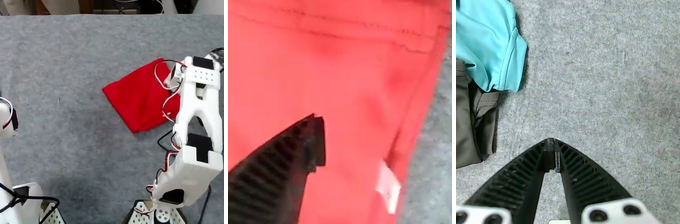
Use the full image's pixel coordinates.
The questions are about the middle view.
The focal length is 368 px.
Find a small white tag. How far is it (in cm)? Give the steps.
Location: (387, 187)
Endpoints: (376, 186), (400, 190)
Apparent size = √((400 - 376)² + (190 - 186)²) = 24 px
True size ≈ 1.2 cm
Depth = focal length × true size / apparent size = 368 × 1.2 / 24 = 18.4 cm
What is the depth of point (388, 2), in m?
0.148
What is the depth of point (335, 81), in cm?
16.4
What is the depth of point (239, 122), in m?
0.180
